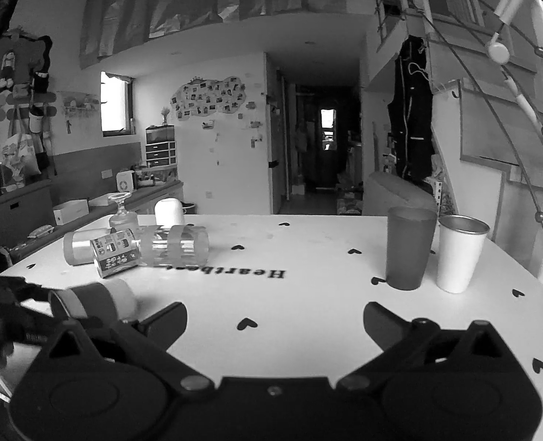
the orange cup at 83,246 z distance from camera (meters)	0.448
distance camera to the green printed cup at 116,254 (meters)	0.414
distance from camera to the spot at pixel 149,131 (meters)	2.863
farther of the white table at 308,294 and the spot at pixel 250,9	spot at pixel 250,9
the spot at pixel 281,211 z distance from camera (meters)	3.472
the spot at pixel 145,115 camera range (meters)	2.967
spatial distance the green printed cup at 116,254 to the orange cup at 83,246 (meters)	0.112
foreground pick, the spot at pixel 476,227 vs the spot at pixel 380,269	spot at pixel 476,227
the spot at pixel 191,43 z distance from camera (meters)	2.067
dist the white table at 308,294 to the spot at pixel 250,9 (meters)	2.082
